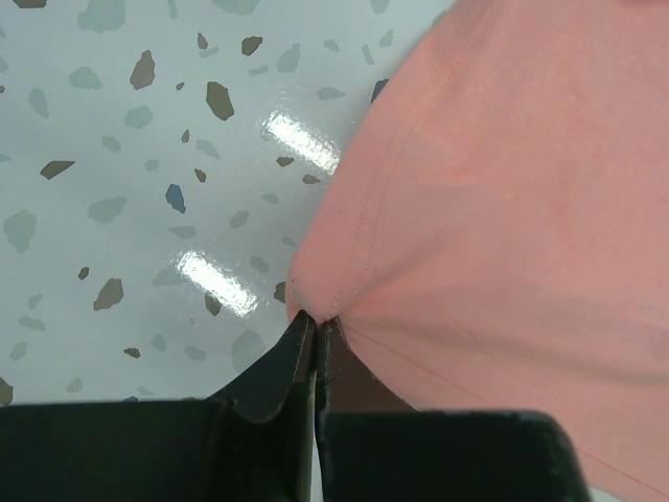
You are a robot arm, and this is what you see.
Prompt: How far away does the spot at x=306, y=19 sit from the point where this was shot? No need to be exact. Reply in plain English.
Response: The depth is 21 cm.

Prompt: Guess how far the spot at x=237, y=348 is from the lens. No need to be exact. Reply in plain English.
Response: Maybe 22 cm.

Prompt: Taking 52 cm as the threshold, is the spot at x=299, y=167 beyond it from the camera? Yes or no?
Response: no

Prompt: How far from the camera would you say the spot at x=503, y=225 is? No need to be exact. Reply in plain English.
Response: Looks like 21 cm.

Prompt: The spot at x=399, y=29 is how far from the camera? No need to be exact. Reply in plain English.
Response: Its depth is about 21 cm.

